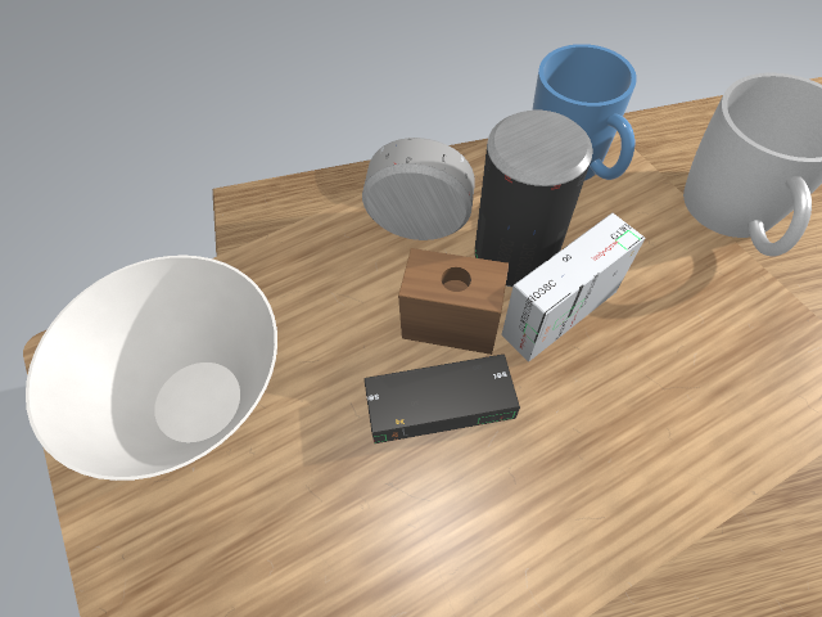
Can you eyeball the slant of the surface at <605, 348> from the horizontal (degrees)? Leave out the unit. 0
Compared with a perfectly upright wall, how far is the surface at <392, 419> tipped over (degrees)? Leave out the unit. 90
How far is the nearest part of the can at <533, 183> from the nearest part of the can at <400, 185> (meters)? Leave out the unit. 0.006
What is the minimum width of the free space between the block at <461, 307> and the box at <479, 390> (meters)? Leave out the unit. 0.011
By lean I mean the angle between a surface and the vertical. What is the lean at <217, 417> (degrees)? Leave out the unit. 90
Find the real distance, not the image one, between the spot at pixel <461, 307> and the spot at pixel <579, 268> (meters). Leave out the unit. 0.081
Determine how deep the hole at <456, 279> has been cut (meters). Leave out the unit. 0.016
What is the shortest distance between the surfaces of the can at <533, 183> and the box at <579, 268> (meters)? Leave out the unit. 0.013
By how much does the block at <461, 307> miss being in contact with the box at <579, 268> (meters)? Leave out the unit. 0.005
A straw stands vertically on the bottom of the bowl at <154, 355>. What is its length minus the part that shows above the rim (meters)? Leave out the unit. 0.073
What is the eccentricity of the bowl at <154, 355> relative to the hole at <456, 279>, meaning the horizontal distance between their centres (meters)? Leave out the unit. 0.192
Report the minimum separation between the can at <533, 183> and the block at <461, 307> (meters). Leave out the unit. 0.019
